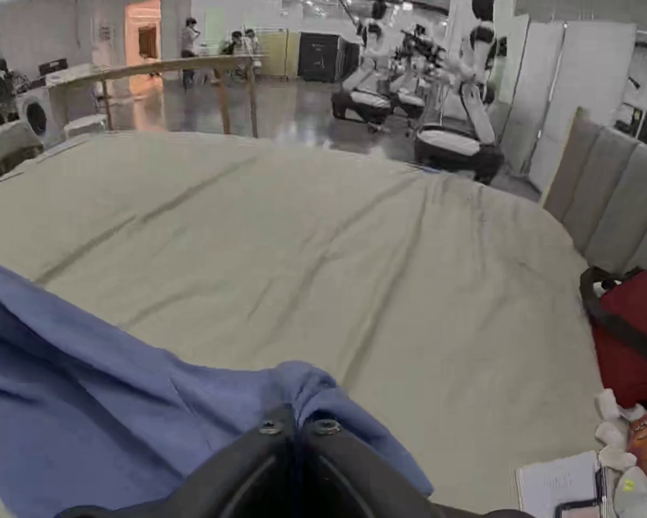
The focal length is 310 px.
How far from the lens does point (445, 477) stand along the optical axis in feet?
0.754

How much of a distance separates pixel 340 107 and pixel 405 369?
3.627 metres

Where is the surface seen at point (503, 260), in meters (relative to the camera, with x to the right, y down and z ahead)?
(0.363, -0.002, 0.549)

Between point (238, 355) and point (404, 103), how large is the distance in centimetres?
466.2

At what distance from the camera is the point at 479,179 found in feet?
7.039

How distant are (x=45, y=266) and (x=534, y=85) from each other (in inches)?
154.93

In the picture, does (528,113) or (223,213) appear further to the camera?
(528,113)

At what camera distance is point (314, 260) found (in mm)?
473

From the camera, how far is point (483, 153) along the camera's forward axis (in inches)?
80.03

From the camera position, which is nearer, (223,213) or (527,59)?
(223,213)

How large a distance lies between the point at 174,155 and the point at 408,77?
14.983 ft

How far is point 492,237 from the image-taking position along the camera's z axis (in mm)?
619

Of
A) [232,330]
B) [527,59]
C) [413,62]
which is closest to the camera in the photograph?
[232,330]

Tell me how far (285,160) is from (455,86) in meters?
1.971

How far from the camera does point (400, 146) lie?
2905mm

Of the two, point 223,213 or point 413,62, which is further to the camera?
point 413,62

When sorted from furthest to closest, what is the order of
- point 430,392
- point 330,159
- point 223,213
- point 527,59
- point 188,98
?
1. point 188,98
2. point 527,59
3. point 330,159
4. point 223,213
5. point 430,392

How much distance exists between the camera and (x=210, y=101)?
4.532 meters

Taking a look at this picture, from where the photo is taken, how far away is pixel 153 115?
372.9cm

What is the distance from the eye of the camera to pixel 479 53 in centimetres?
164.7

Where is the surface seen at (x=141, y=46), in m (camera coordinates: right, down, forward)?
(-4.057, -5.022, 5.106)

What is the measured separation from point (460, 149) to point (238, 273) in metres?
2.166

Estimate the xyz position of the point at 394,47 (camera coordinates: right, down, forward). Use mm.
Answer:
(846, -2442, 2940)
